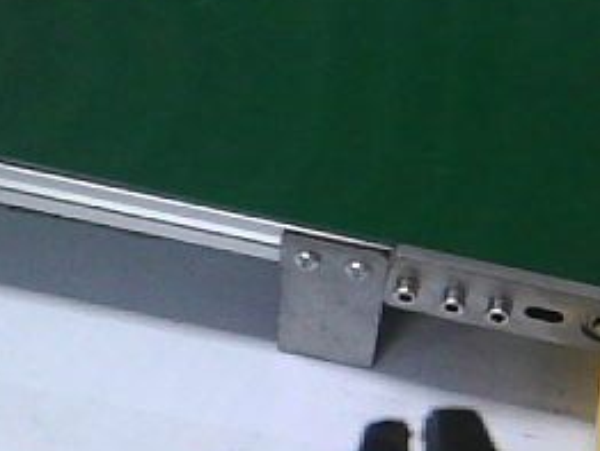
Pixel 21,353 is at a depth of 38.5 centimeters.
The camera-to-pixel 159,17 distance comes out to 38.1 centimeters.
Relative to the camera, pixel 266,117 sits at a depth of 35.7 centimeters.
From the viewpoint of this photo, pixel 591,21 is 38.8 centimeters away.
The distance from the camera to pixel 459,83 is 36.8 centimeters.
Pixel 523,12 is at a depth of 39.0 centimeters.
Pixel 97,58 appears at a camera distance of 36.9 centimeters.
